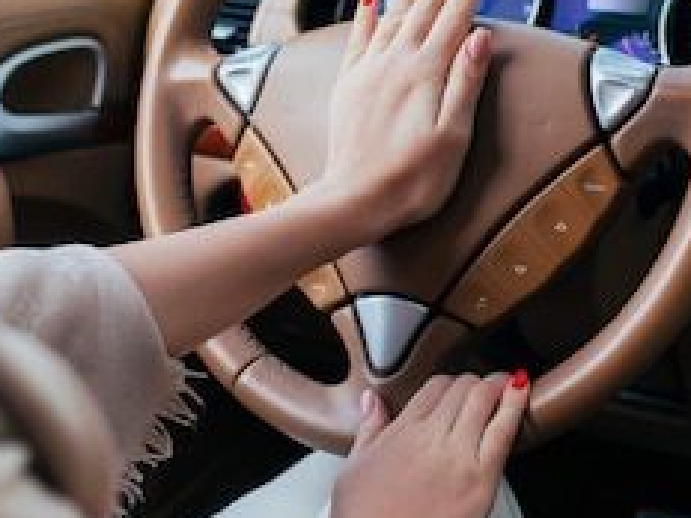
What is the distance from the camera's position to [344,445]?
1.42 meters

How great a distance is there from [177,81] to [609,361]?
20.3 inches

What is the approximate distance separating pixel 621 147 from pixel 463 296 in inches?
7.3

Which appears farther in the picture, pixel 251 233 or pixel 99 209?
pixel 99 209

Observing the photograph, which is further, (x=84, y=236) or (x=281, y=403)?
(x=84, y=236)

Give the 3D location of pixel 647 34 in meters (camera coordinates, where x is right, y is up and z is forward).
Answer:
(0.32, 0.24, 1.79)

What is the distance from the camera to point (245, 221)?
4.62ft

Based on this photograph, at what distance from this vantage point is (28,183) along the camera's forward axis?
213cm

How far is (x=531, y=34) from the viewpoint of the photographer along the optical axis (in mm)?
1456

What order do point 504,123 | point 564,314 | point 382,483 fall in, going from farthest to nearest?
point 564,314 > point 504,123 > point 382,483

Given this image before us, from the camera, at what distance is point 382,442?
1279 mm

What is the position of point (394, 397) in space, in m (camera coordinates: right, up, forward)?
(0.04, -0.12, 1.45)

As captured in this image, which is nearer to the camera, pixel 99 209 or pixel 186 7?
pixel 186 7

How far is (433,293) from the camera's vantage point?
4.76 ft

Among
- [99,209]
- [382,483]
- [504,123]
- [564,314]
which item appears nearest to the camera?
[382,483]

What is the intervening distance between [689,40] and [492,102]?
0.43 m

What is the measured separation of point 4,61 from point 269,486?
83cm

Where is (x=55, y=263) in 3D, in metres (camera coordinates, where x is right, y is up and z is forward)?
(-0.22, 0.00, 1.29)

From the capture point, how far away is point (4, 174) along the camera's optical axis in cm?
210

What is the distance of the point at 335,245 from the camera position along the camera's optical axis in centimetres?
141

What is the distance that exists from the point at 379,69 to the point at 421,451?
1.17ft

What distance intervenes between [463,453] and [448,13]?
1.27 ft

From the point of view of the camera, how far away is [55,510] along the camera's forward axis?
626 millimetres
